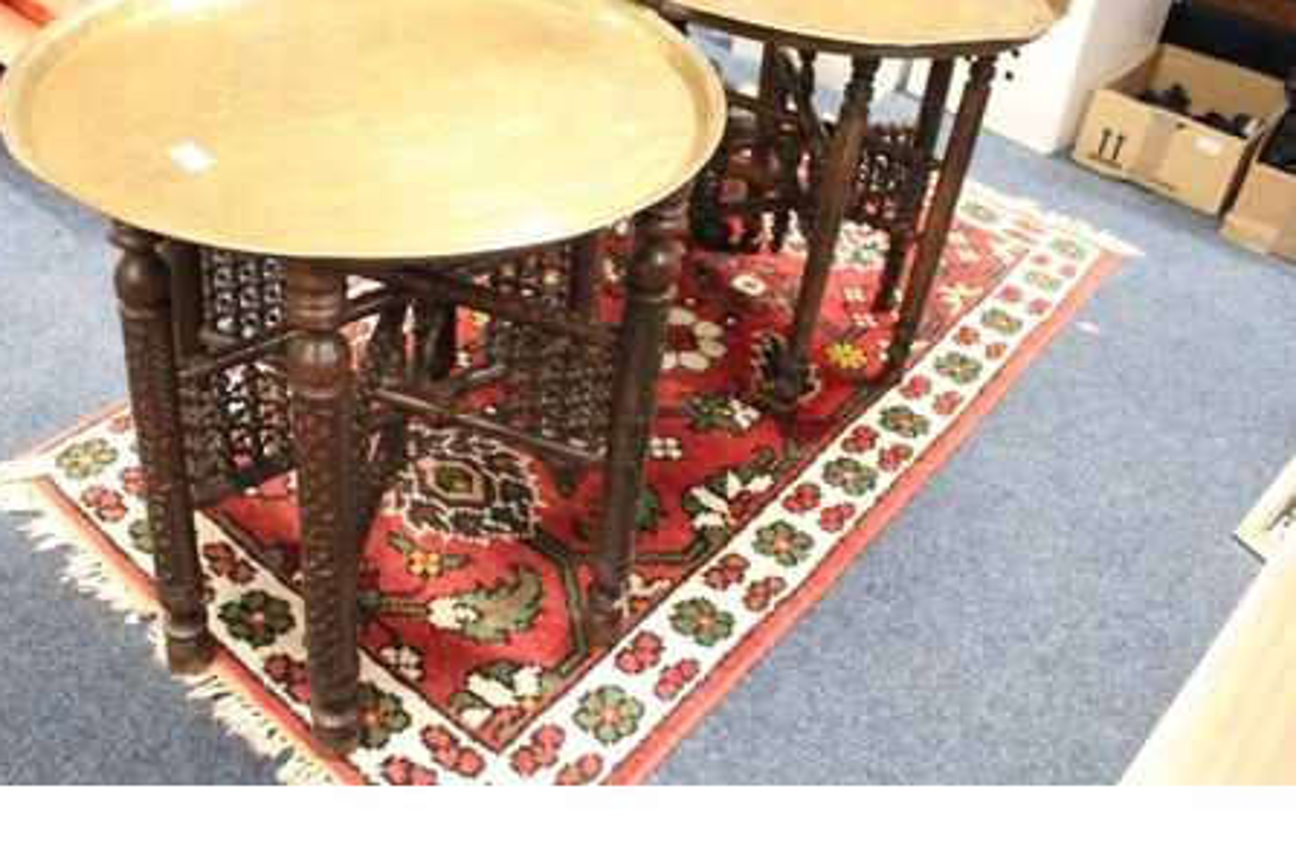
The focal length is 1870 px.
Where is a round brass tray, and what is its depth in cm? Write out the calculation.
Position in the image: (360, 105)
Opposite edges: (1, 105), (720, 111)
Apparent size = √((720 - 1)² + (111 - 105)²) = 719 px
Physical size ≈ 58.0 cm
Distance = focal length × physical size / apparent size = 1870 × 58.0 / 719 = 150.8 cm
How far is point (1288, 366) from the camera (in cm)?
214.0
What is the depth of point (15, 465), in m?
1.819
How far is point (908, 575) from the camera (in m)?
1.814
